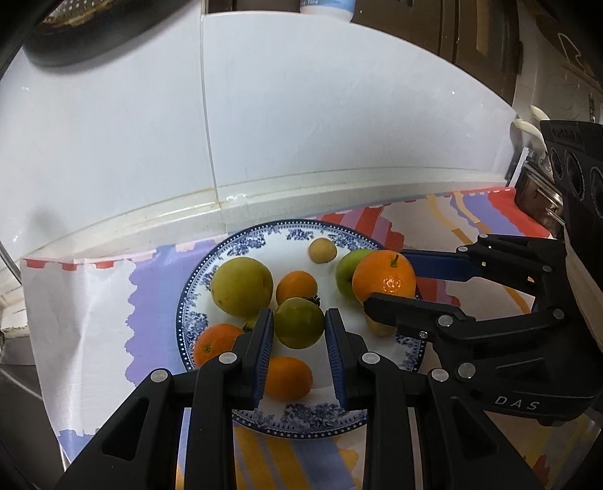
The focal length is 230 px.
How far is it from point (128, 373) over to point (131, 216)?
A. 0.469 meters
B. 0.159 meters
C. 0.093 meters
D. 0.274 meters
B
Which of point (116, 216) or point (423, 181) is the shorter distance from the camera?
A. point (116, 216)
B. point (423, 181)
A
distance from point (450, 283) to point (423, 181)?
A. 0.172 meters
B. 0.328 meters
A
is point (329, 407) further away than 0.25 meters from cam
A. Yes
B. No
B
